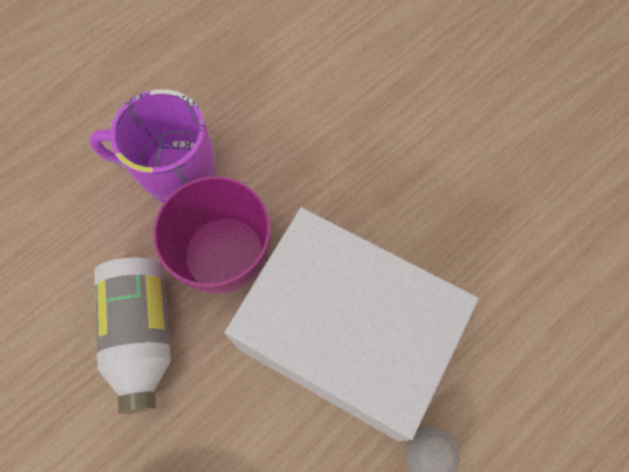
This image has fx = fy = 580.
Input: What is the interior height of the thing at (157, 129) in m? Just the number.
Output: 0.078
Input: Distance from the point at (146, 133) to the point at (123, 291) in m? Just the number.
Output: 0.164
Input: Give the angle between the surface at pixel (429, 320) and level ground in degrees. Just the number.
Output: 0
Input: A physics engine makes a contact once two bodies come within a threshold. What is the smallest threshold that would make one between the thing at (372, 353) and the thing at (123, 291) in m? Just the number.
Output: 0.056
